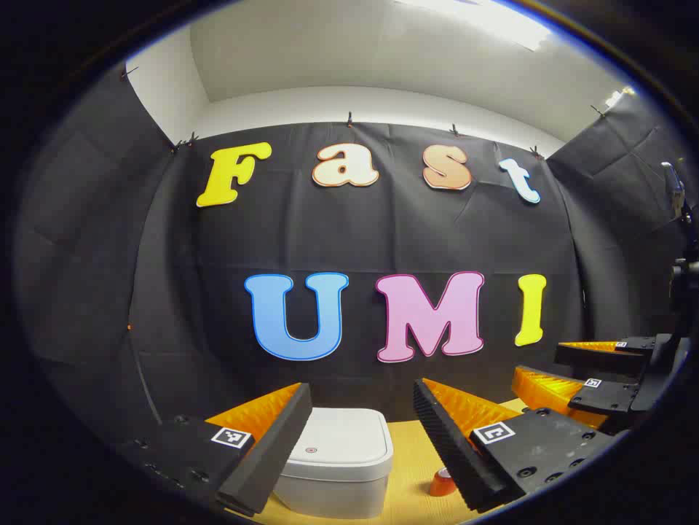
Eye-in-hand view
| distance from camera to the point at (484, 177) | 728 mm. |
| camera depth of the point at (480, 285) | 661 mm. |
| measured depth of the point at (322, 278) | 674 mm. |
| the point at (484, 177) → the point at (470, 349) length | 713 mm. |
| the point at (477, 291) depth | 658 mm. |
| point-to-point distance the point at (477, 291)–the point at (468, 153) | 615 mm. |
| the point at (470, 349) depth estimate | 636 mm. |
